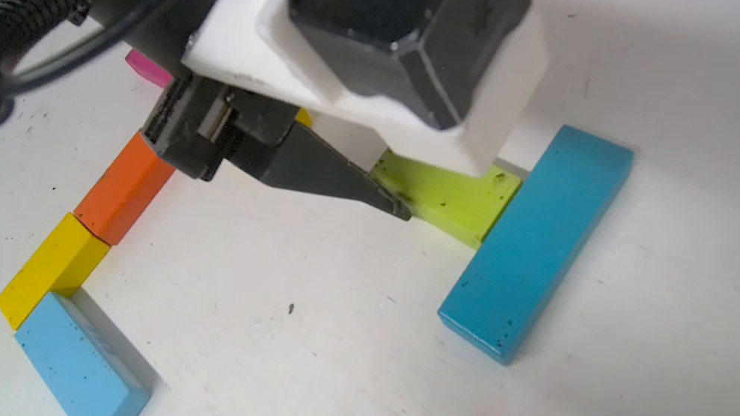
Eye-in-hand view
Operator: What's the grasp width for the light blue block at (x=494, y=304), in cm?
Robot: 2.9 centimetres.
Operator: What's the grasp width for the pale yellow block at (x=70, y=254), in cm?
Robot: 3.1 centimetres.
Operator: Tell me how long the light blue block at (x=494, y=304) is, end to end. I need it in cm.
Robot: 9.0 centimetres.
Operator: Please estimate how far the lime-green block at (x=459, y=203) lies from the pale yellow block at (x=70, y=254). I need it in cm.
Robot: 20.9 centimetres.
